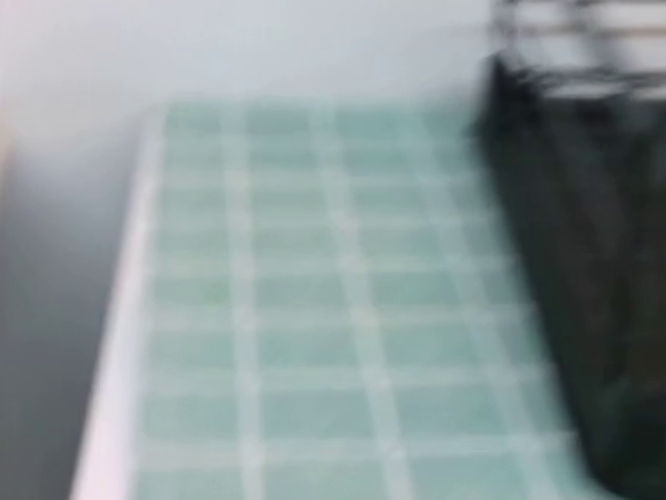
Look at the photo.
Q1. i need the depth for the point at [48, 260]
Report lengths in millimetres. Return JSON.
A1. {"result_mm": 685}

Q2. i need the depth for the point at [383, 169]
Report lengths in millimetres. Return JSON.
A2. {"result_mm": 571}

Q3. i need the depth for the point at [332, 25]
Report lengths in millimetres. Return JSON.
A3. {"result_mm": 619}

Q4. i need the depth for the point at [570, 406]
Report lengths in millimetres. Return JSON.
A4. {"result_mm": 406}

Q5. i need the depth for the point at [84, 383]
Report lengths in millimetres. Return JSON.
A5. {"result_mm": 736}

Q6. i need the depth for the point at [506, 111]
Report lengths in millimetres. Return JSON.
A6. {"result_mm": 583}

